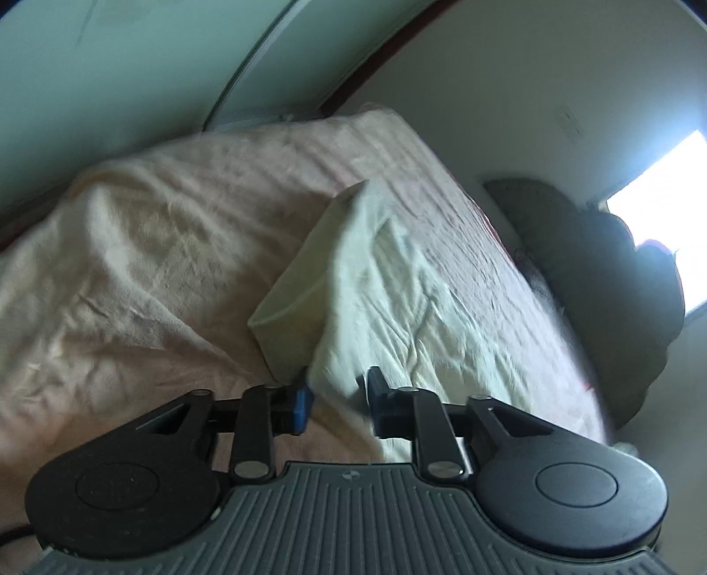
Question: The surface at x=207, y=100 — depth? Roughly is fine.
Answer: Around 61 centimeters

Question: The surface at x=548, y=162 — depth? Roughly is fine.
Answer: Around 119 centimeters

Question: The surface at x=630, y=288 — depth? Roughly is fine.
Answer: Around 128 centimeters

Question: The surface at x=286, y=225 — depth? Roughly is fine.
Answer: Around 20 centimeters

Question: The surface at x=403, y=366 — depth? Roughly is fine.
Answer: Around 20 centimeters

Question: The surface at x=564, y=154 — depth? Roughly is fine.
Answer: Around 114 centimeters

